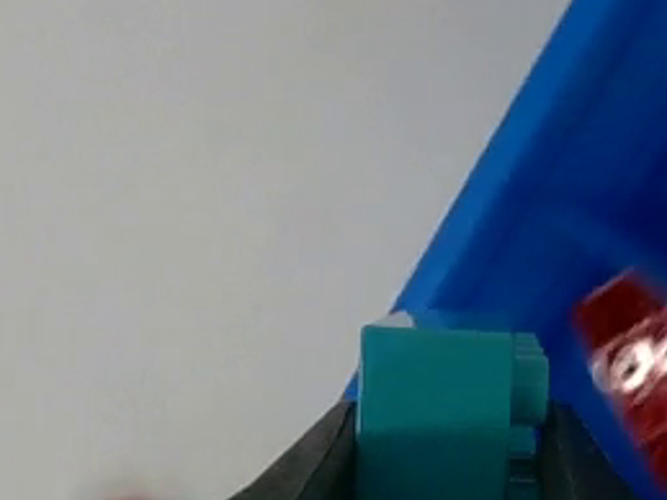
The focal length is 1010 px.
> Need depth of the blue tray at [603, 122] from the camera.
0.26 meters
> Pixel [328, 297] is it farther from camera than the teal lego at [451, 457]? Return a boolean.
true
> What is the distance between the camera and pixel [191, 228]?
0.44 meters
